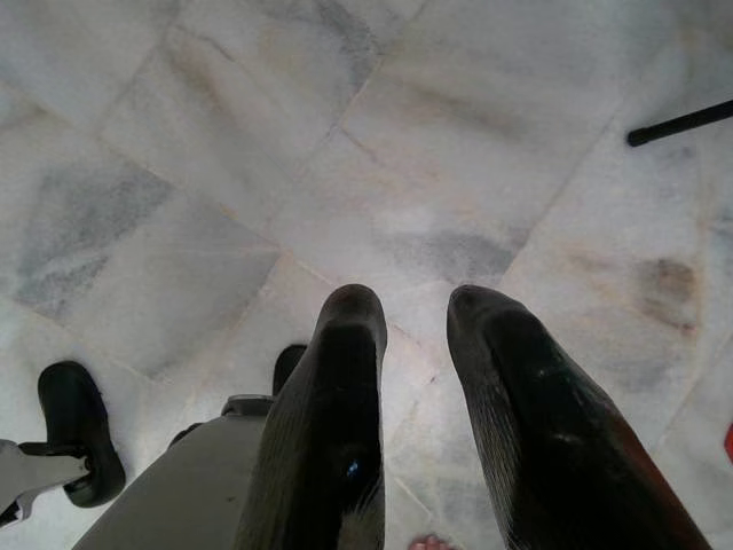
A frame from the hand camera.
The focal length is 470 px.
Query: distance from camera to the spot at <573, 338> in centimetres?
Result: Approximately 66.5 centimetres.
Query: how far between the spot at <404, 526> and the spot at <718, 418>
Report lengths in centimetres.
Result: Approximately 48.2 centimetres.
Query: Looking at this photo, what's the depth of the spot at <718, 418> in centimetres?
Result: Approximately 67.0 centimetres.
